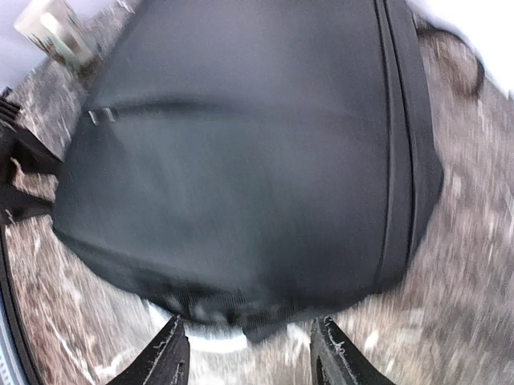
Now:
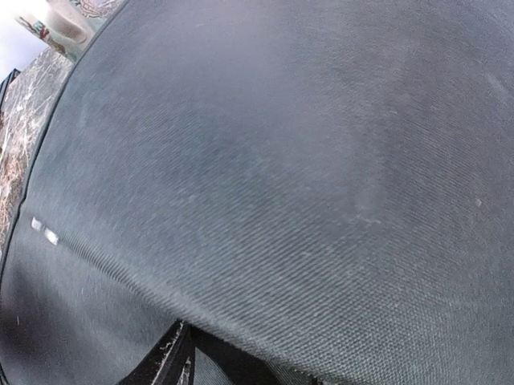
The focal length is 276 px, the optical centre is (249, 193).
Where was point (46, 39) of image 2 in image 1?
[50, 52]
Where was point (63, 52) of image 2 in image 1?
[63, 62]
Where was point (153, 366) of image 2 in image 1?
on the gripper
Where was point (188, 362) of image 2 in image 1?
on the gripper
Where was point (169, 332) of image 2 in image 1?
on the gripper
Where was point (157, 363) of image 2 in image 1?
on the gripper
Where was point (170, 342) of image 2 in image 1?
on the gripper
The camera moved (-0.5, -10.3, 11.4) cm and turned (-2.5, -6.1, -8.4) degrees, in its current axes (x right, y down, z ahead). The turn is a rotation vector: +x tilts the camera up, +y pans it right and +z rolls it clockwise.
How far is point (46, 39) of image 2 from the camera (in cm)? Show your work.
Match in image 1: (50, 52)
Lens distortion: too large to triangulate
Estimated depth ≈ 23.8 cm
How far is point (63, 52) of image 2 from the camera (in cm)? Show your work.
Match in image 1: (63, 62)
Lens distortion: too large to triangulate
Estimated depth ≈ 26.6 cm
